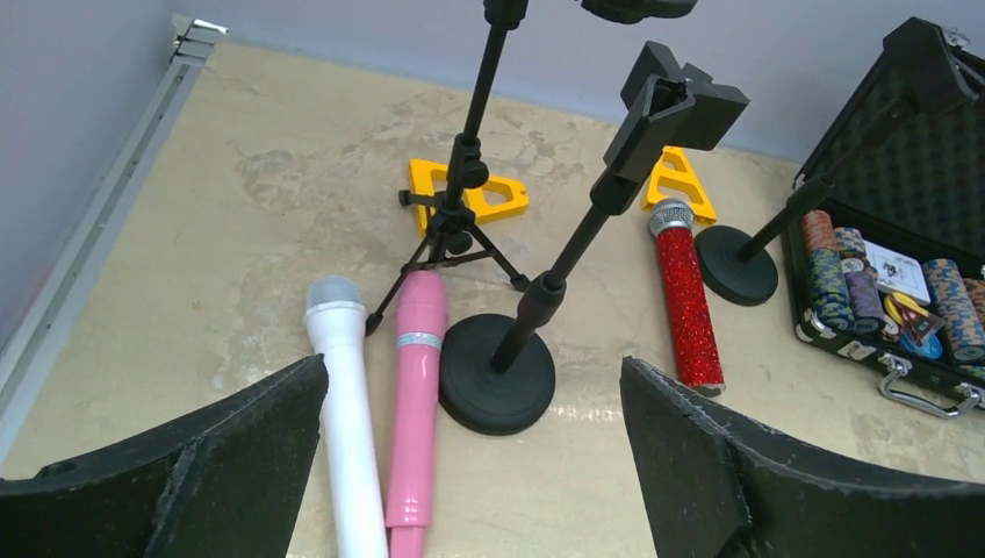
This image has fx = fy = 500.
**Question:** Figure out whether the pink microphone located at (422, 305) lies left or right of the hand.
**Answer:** Easy: left.

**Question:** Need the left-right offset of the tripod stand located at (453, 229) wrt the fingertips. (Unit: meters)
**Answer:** 0.030 m left to line up with the tripod stand located at (453, 229).

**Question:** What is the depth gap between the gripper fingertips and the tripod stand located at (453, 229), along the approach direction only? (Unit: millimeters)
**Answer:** 227 mm.

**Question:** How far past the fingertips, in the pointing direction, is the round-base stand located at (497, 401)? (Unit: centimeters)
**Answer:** The round-base stand located at (497, 401) is 12.1 cm ahead.

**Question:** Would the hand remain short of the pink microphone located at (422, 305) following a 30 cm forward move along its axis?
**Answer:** No.

